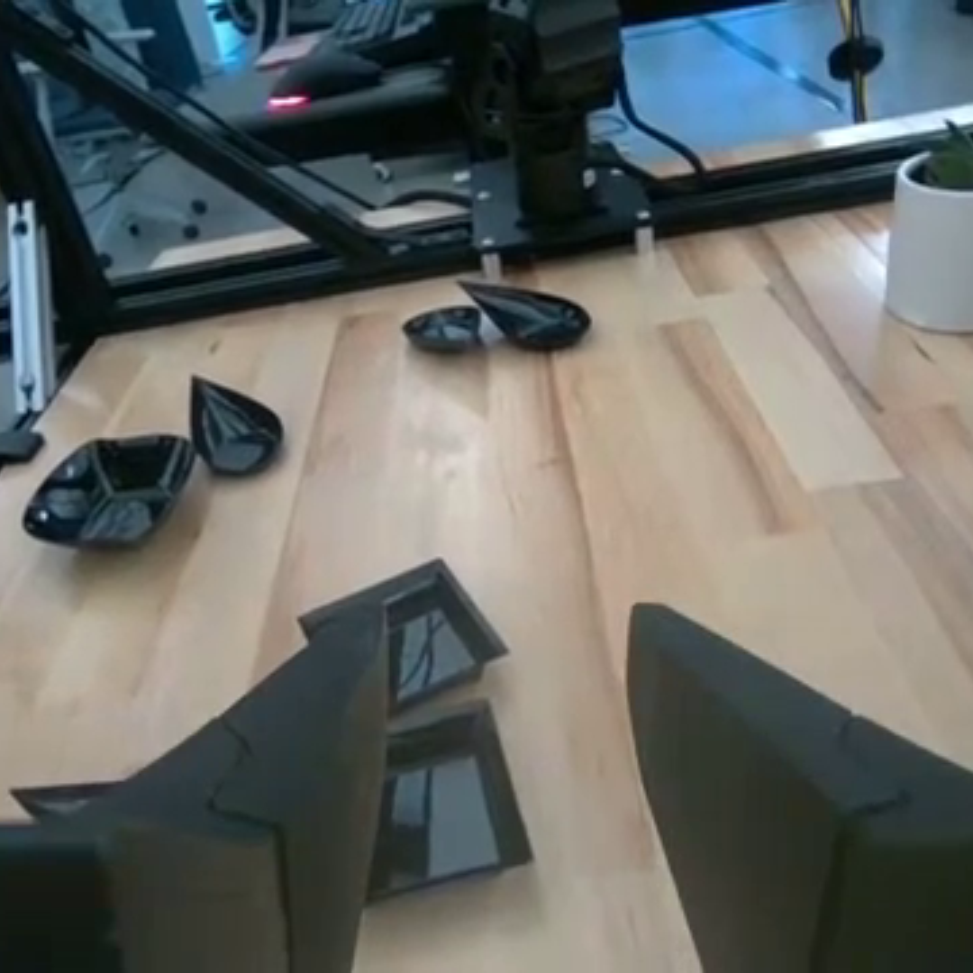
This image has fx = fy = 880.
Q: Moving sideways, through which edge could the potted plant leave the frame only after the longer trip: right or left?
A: left
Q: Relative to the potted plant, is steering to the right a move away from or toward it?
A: toward
